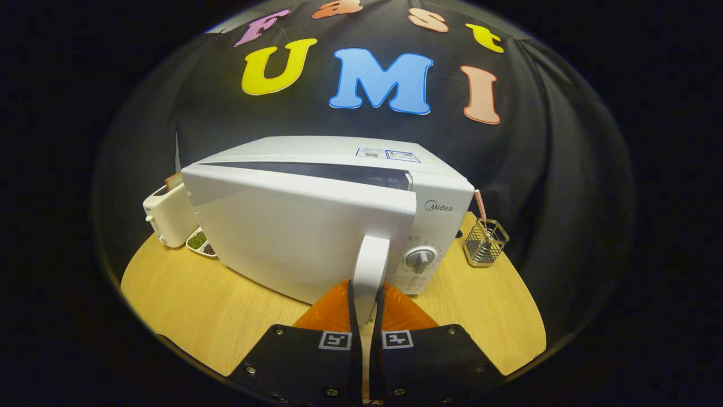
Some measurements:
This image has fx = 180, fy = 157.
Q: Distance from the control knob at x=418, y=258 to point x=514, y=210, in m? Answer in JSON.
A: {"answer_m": 0.643}
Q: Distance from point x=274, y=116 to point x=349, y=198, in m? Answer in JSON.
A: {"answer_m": 0.653}
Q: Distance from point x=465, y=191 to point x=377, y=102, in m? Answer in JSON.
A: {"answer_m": 0.516}
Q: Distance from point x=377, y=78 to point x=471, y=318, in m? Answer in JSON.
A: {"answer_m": 0.777}
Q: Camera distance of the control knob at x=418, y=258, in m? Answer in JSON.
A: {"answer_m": 0.215}
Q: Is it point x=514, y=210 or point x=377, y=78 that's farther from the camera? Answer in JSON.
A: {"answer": "point x=514, y=210"}
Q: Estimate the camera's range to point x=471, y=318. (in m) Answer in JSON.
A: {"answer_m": 0.246}
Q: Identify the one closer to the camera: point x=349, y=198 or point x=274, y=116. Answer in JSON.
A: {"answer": "point x=349, y=198"}
